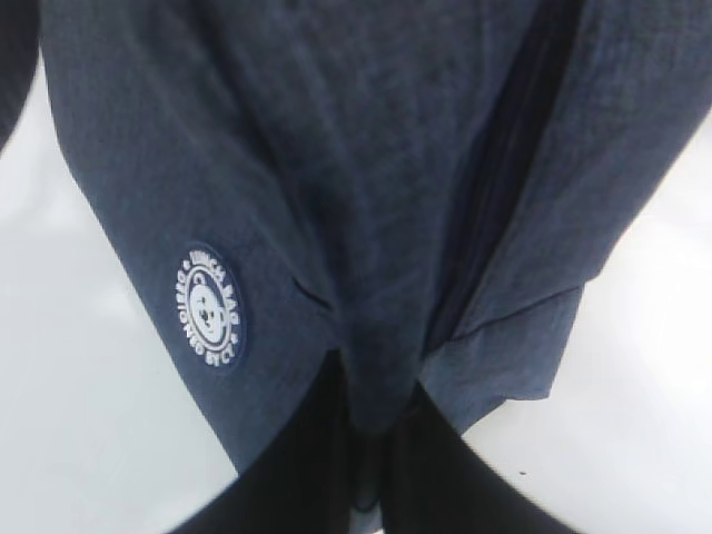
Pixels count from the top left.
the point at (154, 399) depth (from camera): 24.2 centimetres
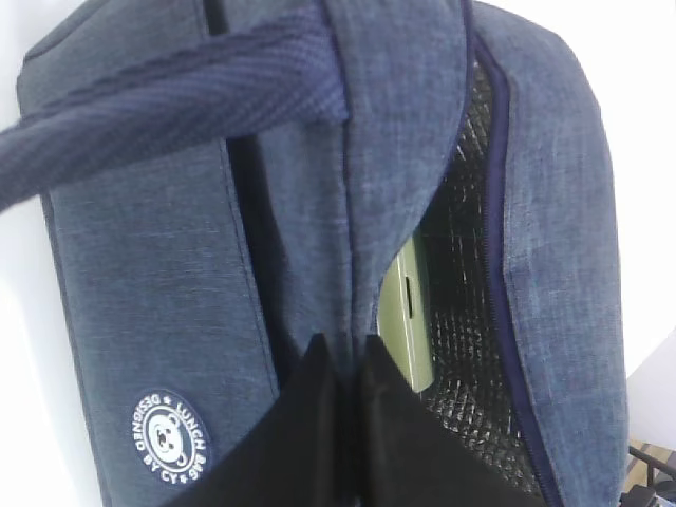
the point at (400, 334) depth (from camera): 22.7 centimetres
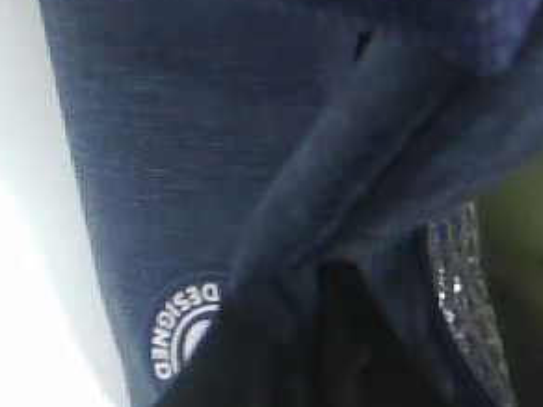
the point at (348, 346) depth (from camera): 9.6 centimetres
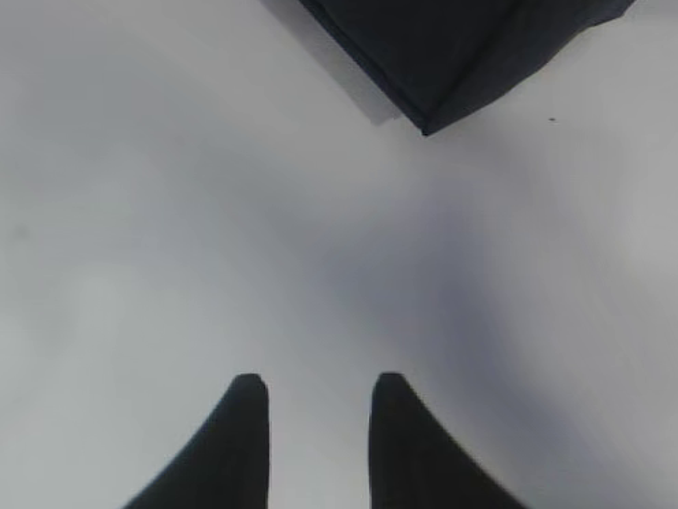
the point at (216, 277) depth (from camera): 29.9 centimetres
